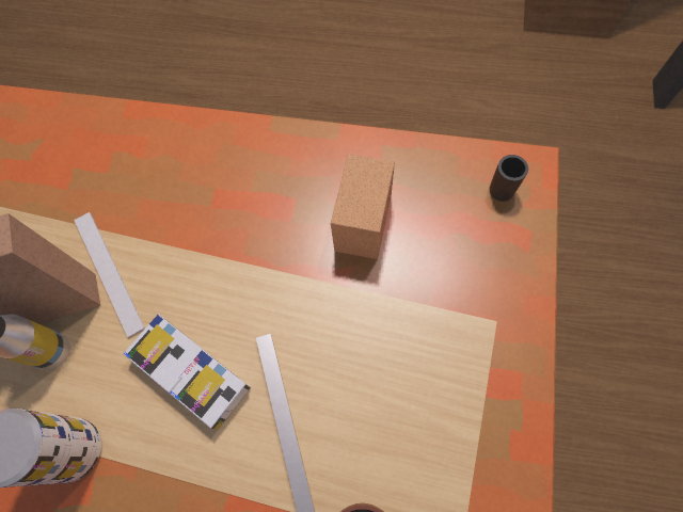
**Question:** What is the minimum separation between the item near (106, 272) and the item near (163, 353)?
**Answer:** roughly 1.3 cm

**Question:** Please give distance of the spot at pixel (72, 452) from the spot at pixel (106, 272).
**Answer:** roughly 21.7 cm

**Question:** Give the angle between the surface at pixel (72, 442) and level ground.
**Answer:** roughly 90°

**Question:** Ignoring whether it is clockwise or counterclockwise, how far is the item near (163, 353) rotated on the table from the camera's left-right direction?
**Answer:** roughly 37°

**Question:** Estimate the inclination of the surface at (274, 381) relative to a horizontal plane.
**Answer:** roughly 1°

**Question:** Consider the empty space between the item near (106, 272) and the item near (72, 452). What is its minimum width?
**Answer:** roughly 9.8 cm

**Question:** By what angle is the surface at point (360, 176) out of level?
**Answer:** roughly 0°

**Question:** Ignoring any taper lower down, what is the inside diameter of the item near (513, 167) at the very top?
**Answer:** roughly 2.8 cm

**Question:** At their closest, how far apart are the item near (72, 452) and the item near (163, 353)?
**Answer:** roughly 7.7 cm

